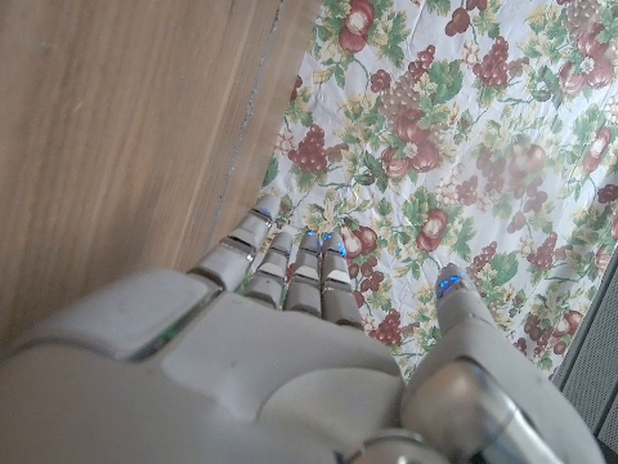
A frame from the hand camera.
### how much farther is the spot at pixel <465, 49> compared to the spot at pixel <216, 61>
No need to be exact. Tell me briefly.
34 cm behind.

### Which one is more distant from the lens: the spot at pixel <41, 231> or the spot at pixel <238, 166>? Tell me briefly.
the spot at pixel <238, 166>

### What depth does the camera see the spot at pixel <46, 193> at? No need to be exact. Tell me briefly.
Close to 13 cm.

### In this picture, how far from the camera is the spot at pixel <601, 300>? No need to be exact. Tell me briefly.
About 115 cm.

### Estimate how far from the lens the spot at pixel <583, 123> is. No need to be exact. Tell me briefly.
The camera is 58 cm from the spot at pixel <583, 123>.

